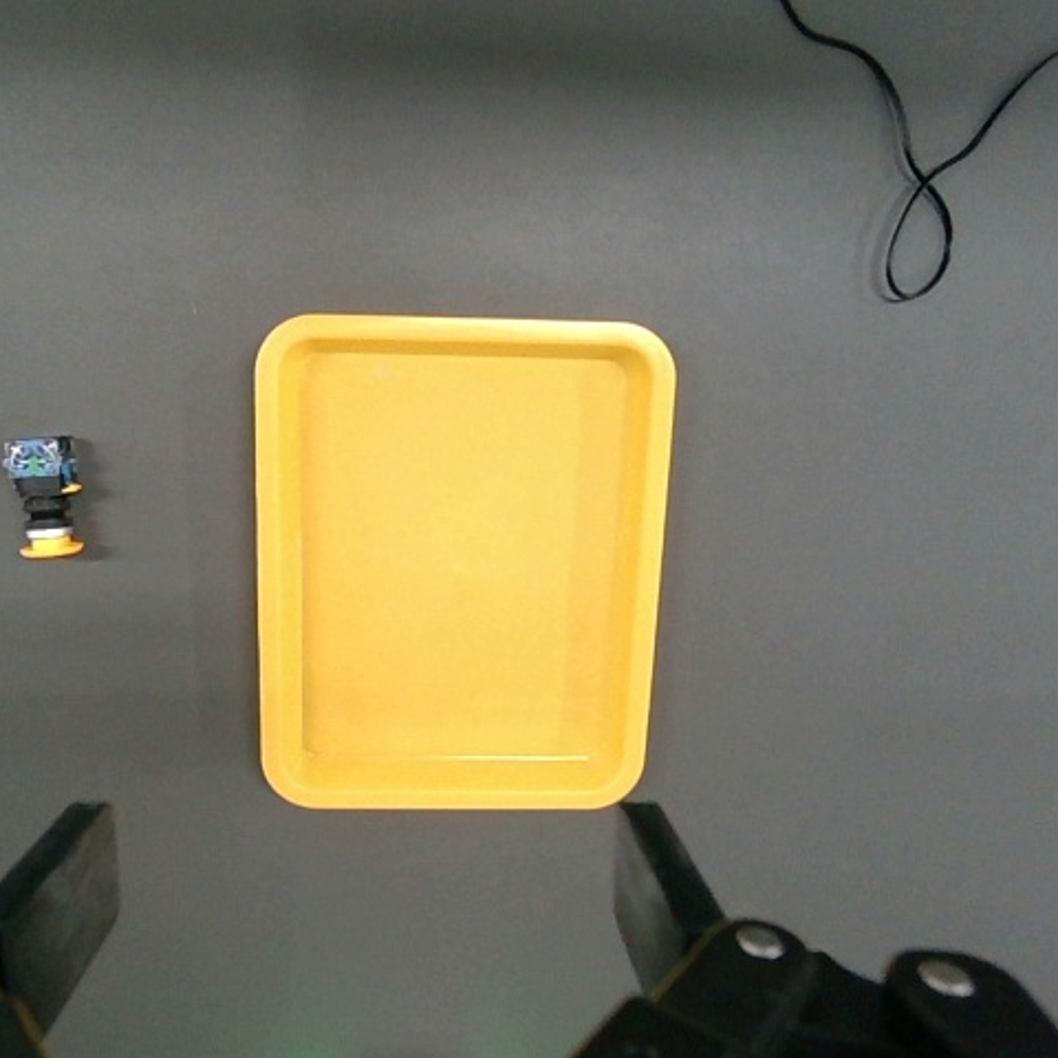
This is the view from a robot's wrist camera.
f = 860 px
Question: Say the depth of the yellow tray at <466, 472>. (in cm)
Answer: 57.5 cm

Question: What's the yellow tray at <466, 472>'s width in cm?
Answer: 26.5 cm

